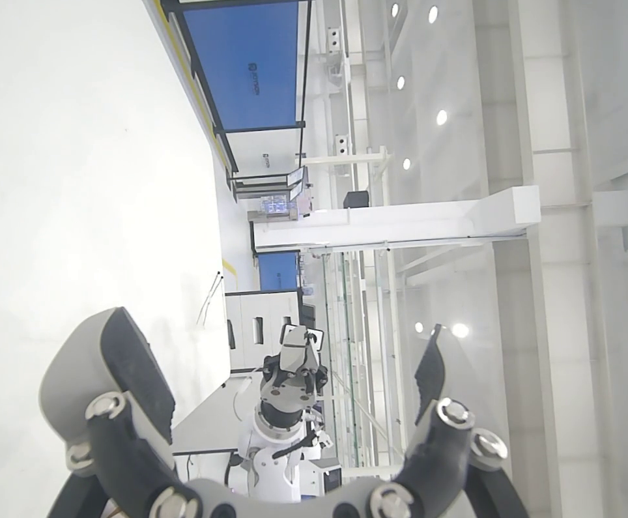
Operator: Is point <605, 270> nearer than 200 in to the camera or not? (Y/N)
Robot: Y.
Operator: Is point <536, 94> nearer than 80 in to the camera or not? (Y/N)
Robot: N.
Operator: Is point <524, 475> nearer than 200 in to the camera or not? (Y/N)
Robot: Y.
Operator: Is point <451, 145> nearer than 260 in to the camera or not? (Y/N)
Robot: Y.
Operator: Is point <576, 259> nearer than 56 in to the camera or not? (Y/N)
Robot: N.
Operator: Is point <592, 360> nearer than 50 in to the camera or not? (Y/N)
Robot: N.
